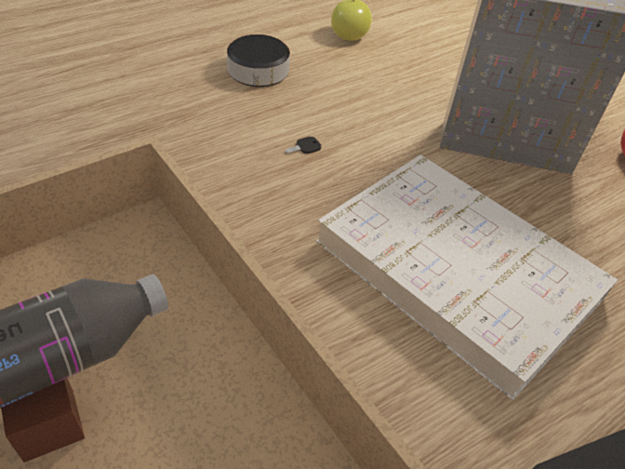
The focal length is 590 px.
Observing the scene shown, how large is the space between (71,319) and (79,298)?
16mm

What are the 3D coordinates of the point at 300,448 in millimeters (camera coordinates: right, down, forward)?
(-9, 163, 446)

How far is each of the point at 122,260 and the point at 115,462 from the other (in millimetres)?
198

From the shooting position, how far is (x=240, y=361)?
49.4cm

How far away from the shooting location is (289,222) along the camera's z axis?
61.5 centimetres

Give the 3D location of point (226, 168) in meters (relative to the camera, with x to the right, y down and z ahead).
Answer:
(-0.098, -0.075, 0.667)

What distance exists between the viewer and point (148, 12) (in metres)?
0.91

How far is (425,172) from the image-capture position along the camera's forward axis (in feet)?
2.10

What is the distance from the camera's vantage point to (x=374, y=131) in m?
0.73

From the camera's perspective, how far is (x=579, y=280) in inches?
21.55

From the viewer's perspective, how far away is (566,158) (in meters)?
0.69

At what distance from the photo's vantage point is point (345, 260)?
579 mm

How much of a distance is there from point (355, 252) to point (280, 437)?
188mm

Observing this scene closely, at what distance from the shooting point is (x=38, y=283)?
0.53 metres

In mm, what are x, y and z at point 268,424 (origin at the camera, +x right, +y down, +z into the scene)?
(-35, 148, 458)

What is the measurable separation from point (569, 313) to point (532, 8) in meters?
0.30
